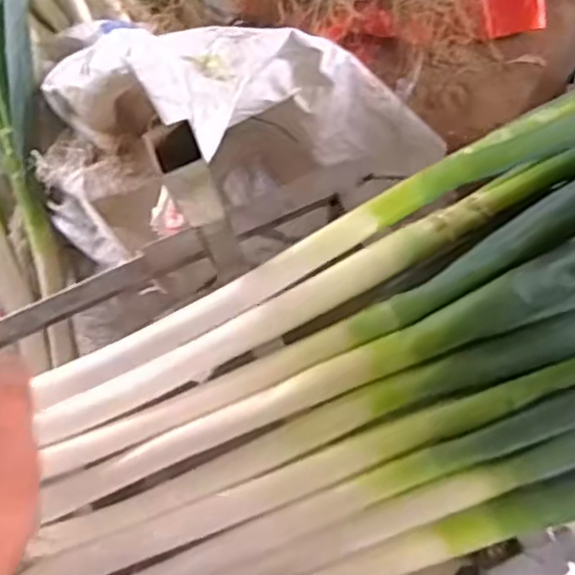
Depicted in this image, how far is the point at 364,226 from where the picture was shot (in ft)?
1.54

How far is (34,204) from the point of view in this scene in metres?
0.72

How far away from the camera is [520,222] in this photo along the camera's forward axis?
508 mm

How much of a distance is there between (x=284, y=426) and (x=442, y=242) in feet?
0.61

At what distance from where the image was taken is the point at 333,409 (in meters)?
0.52

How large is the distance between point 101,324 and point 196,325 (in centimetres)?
23.8

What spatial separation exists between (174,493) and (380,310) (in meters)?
0.20

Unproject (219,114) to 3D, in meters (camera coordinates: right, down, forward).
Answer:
(-0.059, -0.148, 0.563)

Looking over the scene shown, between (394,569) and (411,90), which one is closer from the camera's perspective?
(394,569)

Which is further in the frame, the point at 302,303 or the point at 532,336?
the point at 302,303

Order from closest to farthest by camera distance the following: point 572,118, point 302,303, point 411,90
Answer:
point 572,118 → point 302,303 → point 411,90

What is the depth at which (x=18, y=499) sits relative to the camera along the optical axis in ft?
1.23

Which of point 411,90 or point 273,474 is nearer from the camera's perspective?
point 273,474

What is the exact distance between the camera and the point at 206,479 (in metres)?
0.53

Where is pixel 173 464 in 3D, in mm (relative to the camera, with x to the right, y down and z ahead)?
(-85, 128, 530)

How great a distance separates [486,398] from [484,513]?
0.265 ft

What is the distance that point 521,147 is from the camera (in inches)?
17.88

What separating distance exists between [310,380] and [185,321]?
109 mm

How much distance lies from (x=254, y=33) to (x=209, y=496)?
39.5cm

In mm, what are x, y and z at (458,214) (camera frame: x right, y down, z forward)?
(136, -59, 533)

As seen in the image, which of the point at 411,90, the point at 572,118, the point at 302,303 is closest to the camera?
the point at 572,118

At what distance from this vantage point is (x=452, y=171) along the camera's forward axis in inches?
18.07

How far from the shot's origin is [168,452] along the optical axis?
530 millimetres
